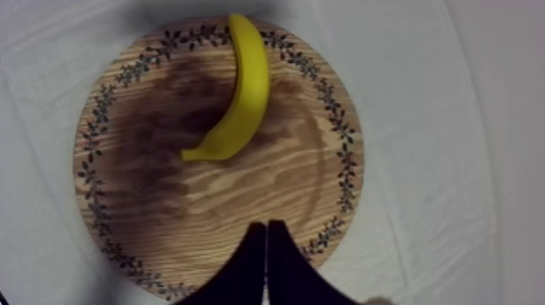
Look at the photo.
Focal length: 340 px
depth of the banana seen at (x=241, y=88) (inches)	12
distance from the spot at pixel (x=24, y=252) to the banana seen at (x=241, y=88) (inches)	12
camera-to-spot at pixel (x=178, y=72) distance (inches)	12
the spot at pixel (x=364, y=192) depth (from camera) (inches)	15
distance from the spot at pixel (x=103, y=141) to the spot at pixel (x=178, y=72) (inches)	4
